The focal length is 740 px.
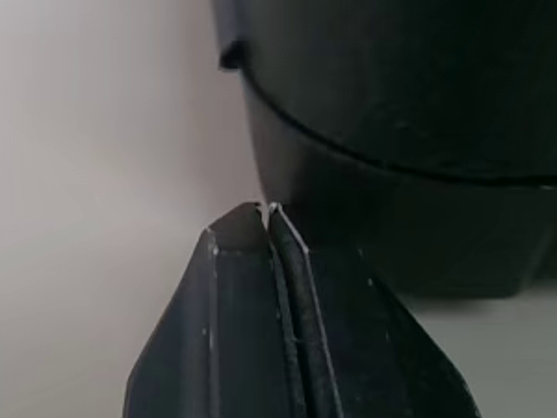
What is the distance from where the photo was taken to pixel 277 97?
83 millimetres

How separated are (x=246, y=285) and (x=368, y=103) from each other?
22 millimetres

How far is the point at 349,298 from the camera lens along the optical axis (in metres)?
0.07

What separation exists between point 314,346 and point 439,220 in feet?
0.09

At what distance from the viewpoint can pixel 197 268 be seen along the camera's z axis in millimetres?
75

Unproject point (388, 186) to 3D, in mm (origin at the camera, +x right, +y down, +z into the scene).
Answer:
(12, -2, 81)

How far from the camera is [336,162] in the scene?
0.08 meters

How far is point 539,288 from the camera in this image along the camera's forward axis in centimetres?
10.4

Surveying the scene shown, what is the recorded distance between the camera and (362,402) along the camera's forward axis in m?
0.06

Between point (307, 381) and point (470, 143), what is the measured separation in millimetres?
30

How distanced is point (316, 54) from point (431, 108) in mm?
13

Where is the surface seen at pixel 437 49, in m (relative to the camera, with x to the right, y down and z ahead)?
(0.015, -0.015, 0.070)

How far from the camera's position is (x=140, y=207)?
0.357 feet

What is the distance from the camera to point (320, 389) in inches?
2.47

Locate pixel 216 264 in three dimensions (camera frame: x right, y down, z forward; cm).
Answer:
(-0.7, 0.6, 7.5)

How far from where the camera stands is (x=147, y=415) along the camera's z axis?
61 millimetres

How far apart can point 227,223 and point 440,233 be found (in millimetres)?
25
